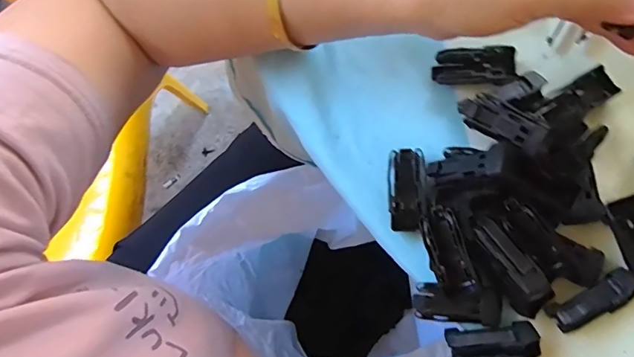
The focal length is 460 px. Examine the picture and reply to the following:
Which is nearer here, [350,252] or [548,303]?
[548,303]

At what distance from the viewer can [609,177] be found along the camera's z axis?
247 mm

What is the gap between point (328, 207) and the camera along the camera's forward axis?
489 mm

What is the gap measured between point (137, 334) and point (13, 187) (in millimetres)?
96

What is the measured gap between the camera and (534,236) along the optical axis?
0.774 ft

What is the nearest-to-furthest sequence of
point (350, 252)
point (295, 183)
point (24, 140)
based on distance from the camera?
point (24, 140) → point (295, 183) → point (350, 252)

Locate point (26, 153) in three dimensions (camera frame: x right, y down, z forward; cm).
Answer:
(-12.9, -1.1, 21.1)

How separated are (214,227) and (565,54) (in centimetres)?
32.4

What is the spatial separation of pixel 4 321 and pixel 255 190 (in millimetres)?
255

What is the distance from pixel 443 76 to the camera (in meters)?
0.265

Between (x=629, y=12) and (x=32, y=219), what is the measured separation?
0.853 feet

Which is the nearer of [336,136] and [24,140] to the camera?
[24,140]

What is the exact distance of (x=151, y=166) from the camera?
1.166m

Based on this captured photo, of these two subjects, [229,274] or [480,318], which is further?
[229,274]

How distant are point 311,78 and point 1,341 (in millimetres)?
195

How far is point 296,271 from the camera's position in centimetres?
61.9

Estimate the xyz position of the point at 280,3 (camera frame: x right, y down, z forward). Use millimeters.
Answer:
(-18, -87, 226)

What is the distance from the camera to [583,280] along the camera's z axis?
0.777ft

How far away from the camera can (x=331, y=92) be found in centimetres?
27.7

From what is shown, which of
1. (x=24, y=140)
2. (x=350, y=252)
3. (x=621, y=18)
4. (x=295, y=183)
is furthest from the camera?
(x=350, y=252)

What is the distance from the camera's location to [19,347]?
189 mm

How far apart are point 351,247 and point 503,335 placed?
17.84 inches

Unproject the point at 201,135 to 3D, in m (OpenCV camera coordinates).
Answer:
(-0.288, -0.107, 1.157)
